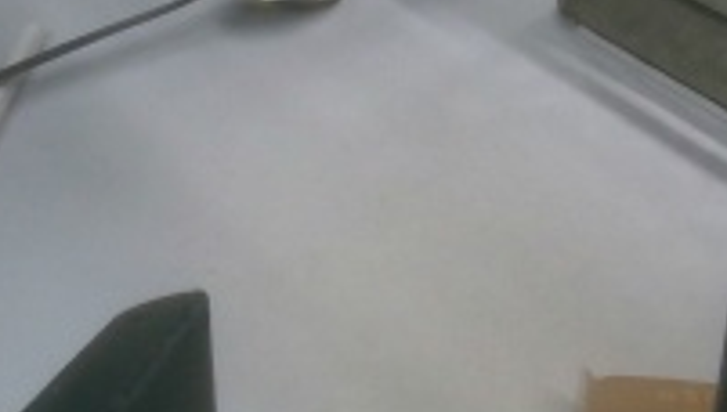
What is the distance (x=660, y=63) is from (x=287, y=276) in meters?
0.145

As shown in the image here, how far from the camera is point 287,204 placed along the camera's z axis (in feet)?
0.818

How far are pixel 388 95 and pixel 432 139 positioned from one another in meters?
0.027

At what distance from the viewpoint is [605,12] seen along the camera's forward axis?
0.912 feet

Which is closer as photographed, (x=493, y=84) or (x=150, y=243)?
(x=150, y=243)

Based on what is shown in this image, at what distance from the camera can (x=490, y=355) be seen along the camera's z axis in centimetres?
20.4

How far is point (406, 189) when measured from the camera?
0.816ft

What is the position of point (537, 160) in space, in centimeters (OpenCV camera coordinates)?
(5.5, -1.4, 25.1)

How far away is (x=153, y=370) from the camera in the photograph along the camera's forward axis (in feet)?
0.257

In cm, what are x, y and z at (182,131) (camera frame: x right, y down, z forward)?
(-6.2, -2.5, 27.8)

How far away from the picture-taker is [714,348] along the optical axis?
0.199 meters

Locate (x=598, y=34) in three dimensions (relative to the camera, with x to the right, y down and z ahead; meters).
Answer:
(0.084, -0.061, 0.286)

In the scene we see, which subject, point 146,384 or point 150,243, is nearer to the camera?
point 146,384

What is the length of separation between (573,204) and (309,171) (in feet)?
0.276

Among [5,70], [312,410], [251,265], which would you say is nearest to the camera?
[312,410]

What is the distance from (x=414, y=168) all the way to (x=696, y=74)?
9.7 cm

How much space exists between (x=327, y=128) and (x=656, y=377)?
0.458 ft

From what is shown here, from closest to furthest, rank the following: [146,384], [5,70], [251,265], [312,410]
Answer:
[146,384]
[312,410]
[251,265]
[5,70]

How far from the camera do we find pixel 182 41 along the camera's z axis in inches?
12.32

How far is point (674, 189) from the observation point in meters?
0.237

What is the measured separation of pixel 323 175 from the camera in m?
0.257

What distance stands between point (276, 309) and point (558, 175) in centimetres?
9.7

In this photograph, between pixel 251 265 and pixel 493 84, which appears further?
pixel 493 84
